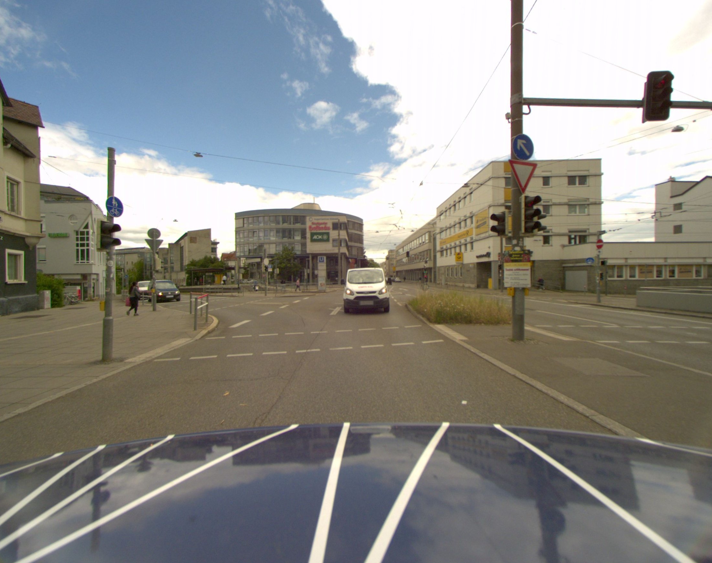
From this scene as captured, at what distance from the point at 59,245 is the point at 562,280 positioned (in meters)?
54.8

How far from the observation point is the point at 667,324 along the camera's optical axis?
10.4 meters

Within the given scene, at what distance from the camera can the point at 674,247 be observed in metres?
31.3

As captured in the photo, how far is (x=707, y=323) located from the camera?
1092 centimetres

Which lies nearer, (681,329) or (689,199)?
(681,329)

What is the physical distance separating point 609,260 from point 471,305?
101ft

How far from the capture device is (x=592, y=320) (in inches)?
437

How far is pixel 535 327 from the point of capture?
950 cm

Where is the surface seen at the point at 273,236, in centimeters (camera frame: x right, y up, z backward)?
(-2012, 1076, -6984)

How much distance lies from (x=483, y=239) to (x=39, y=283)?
41.8 m

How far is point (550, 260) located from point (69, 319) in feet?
138

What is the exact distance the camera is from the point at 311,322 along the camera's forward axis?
1093 cm

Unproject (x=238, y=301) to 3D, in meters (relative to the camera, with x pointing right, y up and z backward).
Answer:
(-8.86, -1.48, -21.71)

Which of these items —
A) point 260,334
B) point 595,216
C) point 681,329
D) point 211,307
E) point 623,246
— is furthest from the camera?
point 595,216

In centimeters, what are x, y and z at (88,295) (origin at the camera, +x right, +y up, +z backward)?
(-3042, -158, -3240)

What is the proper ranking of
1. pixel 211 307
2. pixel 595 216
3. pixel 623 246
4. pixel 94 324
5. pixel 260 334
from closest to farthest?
pixel 260 334 → pixel 94 324 → pixel 211 307 → pixel 623 246 → pixel 595 216

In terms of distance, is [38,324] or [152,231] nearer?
[38,324]

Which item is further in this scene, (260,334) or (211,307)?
(211,307)

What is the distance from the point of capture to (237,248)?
240ft

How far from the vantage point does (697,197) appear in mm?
39193

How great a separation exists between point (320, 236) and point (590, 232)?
4375 centimetres

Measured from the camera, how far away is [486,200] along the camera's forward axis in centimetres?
3617

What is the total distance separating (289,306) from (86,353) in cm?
1036
